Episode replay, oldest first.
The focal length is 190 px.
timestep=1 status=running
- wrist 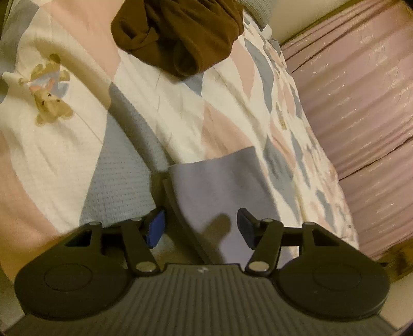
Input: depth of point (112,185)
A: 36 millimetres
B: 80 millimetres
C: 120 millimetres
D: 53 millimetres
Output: C: 120 millimetres
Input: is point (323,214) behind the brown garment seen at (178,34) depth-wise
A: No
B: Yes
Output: B: Yes
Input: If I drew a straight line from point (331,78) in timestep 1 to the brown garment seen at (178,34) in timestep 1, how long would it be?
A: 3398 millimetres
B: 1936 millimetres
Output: B: 1936 millimetres
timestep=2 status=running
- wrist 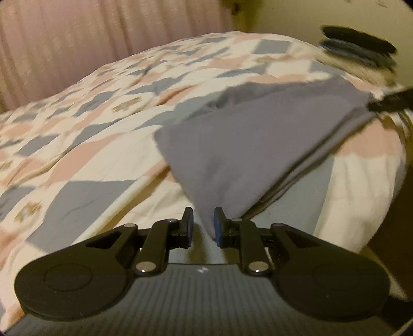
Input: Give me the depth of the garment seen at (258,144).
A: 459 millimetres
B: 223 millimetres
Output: B: 223 millimetres
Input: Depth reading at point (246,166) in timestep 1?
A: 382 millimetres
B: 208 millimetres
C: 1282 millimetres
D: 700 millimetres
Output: B: 208 millimetres
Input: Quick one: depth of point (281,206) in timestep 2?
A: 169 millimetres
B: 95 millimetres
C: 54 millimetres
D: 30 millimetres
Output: A: 169 millimetres
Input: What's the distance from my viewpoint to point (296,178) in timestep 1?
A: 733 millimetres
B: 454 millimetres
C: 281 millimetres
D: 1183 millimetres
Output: B: 454 millimetres
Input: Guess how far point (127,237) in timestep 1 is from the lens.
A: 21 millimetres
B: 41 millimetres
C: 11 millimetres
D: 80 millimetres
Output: D: 80 millimetres
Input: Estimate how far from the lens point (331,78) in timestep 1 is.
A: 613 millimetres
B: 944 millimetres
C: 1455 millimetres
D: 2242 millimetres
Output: C: 1455 millimetres
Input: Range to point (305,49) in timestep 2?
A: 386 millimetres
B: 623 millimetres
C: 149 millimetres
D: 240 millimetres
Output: B: 623 millimetres
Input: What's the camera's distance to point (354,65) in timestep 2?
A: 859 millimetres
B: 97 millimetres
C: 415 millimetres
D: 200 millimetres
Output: C: 415 millimetres
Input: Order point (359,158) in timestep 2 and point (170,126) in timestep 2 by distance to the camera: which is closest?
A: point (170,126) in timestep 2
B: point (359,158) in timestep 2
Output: B: point (359,158) in timestep 2
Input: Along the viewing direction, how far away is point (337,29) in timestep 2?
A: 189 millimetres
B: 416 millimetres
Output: B: 416 millimetres
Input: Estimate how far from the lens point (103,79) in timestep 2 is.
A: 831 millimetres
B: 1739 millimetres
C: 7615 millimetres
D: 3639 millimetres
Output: A: 831 millimetres
